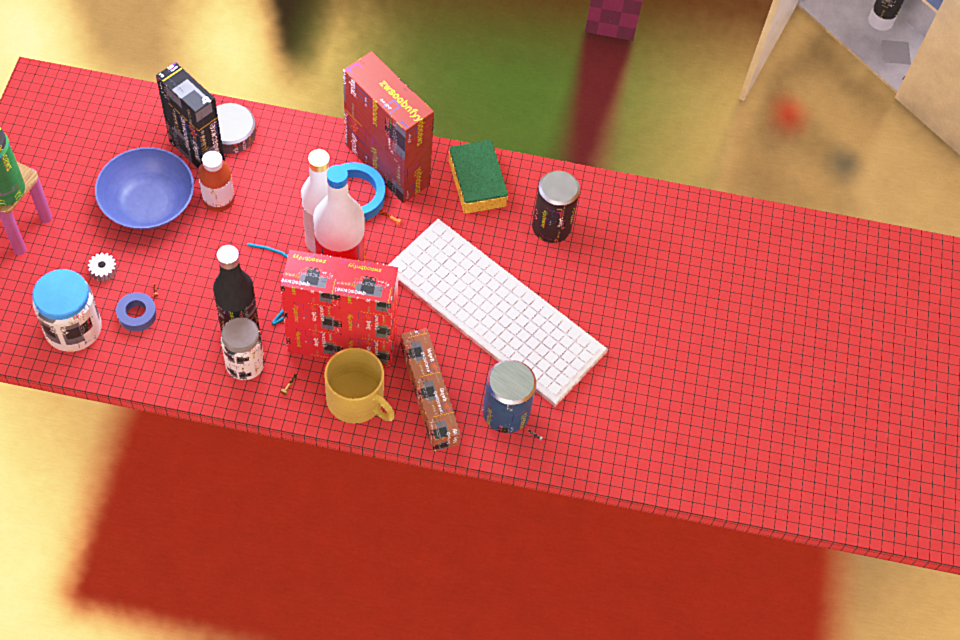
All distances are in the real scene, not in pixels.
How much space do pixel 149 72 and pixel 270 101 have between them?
28.7 cm

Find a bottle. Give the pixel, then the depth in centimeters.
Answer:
(339,220), 216.7 centimeters

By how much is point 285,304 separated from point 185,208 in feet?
1.053

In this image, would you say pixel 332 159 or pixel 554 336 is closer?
pixel 554 336

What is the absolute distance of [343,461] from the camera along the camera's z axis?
291.9 cm

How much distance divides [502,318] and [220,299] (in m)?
0.449

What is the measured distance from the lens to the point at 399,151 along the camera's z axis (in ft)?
7.649

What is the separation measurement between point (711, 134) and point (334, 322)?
57.28 inches

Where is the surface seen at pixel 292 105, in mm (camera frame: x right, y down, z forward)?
(-424, -485, 3330)

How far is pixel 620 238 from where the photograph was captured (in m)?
2.439

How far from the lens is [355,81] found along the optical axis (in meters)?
2.307

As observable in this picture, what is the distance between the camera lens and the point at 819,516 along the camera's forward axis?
7.289 ft

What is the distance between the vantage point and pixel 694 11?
3538 mm

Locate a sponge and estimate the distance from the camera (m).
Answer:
(478,176), 2.437 m

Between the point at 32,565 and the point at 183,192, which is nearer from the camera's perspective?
the point at 183,192

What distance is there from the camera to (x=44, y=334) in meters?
2.266

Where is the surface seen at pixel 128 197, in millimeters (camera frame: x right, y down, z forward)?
(-576, -201, 2413)

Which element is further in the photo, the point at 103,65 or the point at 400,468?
the point at 103,65

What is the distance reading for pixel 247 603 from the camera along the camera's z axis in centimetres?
276.8
